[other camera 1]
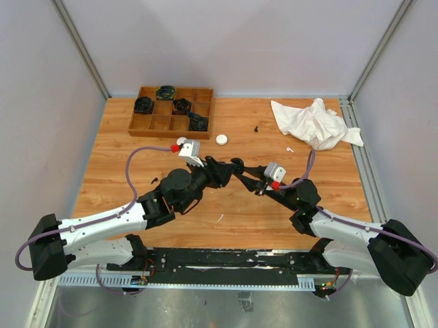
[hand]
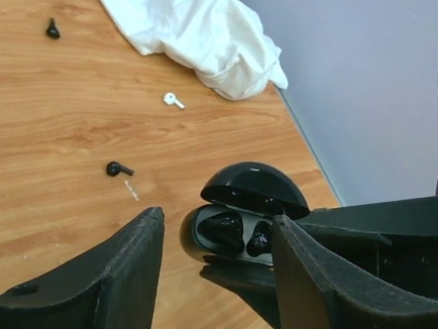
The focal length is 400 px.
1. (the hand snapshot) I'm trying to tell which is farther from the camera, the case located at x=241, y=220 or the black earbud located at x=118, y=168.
the black earbud
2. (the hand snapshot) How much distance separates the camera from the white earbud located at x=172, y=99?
~540 millimetres
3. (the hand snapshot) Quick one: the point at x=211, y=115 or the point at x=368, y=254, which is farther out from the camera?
the point at x=211, y=115
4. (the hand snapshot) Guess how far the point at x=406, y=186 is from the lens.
~696 millimetres
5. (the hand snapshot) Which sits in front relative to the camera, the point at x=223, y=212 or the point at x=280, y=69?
the point at x=223, y=212
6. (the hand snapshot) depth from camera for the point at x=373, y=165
~730 millimetres
